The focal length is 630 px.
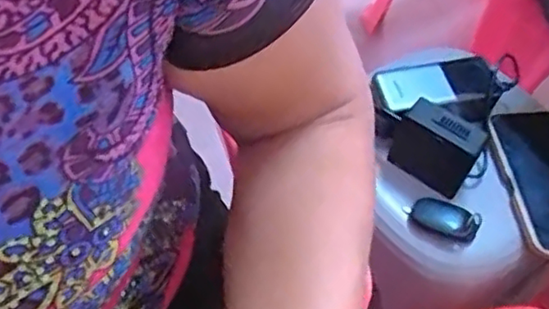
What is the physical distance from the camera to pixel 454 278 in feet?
1.92

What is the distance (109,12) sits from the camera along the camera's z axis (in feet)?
0.66

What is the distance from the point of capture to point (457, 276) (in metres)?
0.58

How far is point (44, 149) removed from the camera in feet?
0.69

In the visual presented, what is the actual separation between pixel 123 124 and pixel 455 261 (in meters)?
0.44

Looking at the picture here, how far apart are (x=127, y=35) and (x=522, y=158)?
51.9cm

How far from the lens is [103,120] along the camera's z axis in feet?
0.71

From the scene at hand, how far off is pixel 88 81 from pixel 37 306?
8.6 centimetres

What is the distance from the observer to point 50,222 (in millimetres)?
220

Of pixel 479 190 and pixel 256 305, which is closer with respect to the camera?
pixel 256 305

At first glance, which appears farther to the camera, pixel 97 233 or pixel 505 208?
pixel 505 208

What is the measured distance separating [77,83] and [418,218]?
44.6 centimetres

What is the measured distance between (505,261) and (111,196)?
1.515 ft

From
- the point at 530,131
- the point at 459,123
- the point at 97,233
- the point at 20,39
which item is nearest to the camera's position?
the point at 20,39

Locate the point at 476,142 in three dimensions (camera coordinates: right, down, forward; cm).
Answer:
(18.7, -1.1, 57.9)

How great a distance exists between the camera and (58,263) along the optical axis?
8.95 inches

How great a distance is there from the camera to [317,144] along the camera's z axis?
301mm

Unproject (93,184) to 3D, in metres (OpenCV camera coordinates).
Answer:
(-0.064, 0.010, 0.222)

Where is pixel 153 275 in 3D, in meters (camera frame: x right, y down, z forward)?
(-0.069, 0.069, 0.361)

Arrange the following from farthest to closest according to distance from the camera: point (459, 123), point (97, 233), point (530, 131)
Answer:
point (530, 131) > point (459, 123) > point (97, 233)

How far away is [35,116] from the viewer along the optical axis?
0.661 feet

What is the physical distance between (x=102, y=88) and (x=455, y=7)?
103.7 cm

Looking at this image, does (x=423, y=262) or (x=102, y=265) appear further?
(x=423, y=262)
